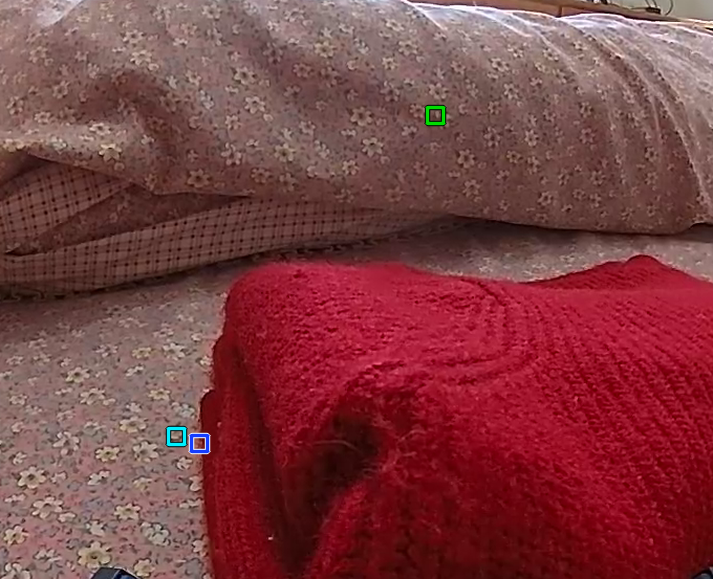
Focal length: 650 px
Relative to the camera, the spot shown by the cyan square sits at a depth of 22.8 centimeters.
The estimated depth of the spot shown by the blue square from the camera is 22.5 centimeters.
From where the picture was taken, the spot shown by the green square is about 34.9 centimeters away.
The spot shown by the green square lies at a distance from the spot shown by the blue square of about 22.1 centimeters.
